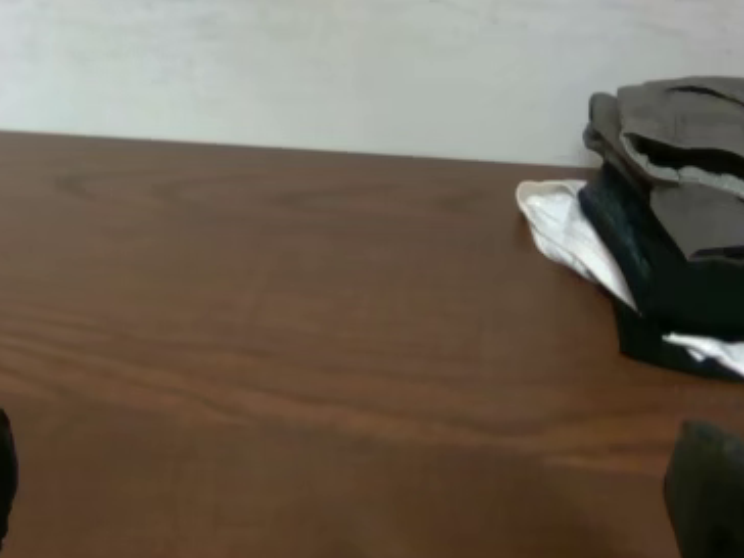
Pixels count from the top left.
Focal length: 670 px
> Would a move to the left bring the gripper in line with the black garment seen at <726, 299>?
Nope.
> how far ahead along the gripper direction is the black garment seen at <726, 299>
22.5 cm.
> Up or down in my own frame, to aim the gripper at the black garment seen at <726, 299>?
Down.
